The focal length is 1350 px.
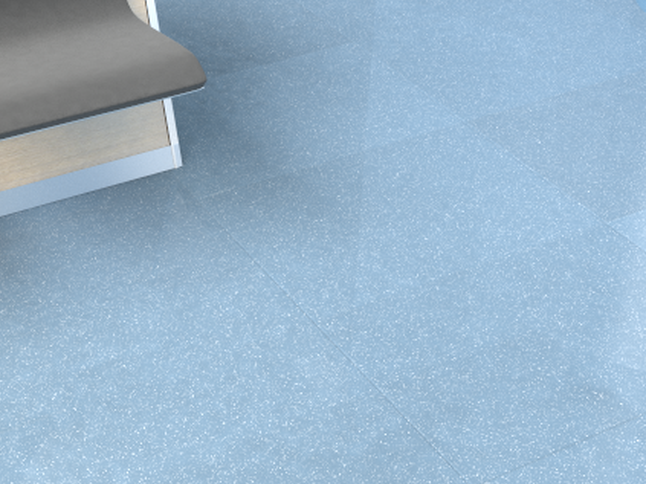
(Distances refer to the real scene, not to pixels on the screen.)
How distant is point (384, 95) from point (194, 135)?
1.70 feet

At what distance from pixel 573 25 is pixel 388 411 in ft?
5.65

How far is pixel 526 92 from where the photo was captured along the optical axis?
137 inches

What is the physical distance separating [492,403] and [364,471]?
30 cm

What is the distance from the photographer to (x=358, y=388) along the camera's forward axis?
2514 millimetres

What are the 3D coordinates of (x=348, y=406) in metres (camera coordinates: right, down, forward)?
(0.04, 0.29, 2.47)

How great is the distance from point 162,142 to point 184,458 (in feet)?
3.12

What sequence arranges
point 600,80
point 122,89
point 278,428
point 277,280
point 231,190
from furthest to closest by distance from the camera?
point 600,80, point 231,190, point 277,280, point 122,89, point 278,428

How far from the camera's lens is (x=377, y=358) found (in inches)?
102

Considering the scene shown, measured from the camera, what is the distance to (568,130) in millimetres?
3324

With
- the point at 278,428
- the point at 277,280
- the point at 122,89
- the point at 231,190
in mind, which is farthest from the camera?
the point at 231,190

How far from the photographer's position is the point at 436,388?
8.29 ft

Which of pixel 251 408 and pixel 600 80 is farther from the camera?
pixel 600 80

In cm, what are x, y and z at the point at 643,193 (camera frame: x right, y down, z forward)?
(71, -11, 311)

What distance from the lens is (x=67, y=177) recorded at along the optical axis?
117 inches

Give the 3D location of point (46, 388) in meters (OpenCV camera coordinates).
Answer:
(-0.50, 0.27, 2.46)

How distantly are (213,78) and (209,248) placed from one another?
754mm

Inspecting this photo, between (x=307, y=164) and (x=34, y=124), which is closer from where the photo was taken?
(x=34, y=124)

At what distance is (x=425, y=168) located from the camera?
3149 millimetres

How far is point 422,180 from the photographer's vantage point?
3.11m

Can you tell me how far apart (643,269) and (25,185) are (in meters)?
1.32

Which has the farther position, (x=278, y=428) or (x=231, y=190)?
(x=231, y=190)

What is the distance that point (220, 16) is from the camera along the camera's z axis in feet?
12.4
